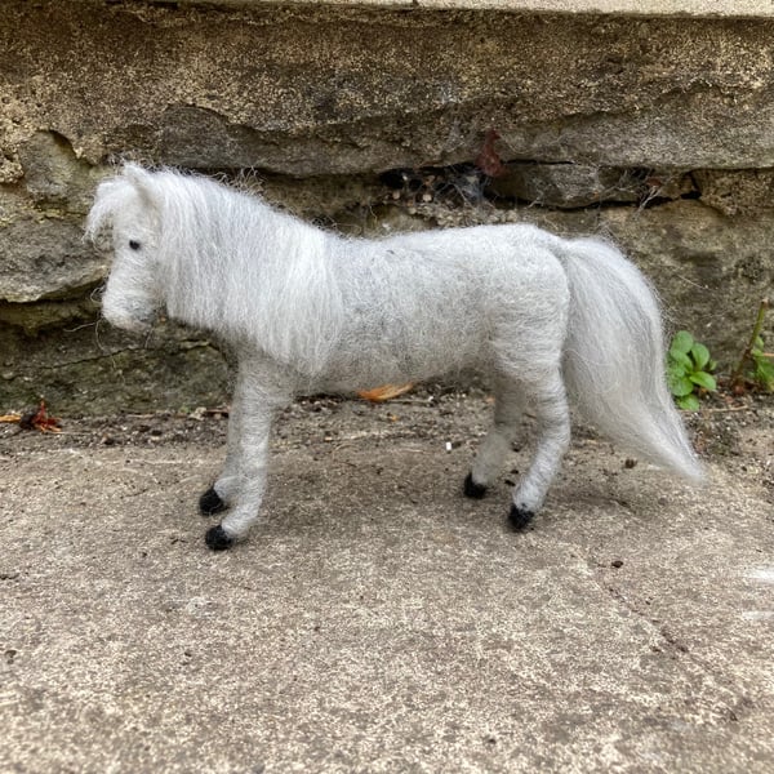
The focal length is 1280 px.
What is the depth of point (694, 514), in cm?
38.2
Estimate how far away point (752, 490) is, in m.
0.40
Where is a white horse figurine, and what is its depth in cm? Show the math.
Location: (391, 324)
Endpoints: (87, 231), (664, 381)
Span in the image = √((664 − 87)² + (381 − 231)²) = 596 px
Physical span ≈ 16.0 cm
Depth = focal length × physical span ÷ span in the image = 1280 × 16.0 ÷ 596 = 34.4 cm
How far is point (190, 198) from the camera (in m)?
0.32
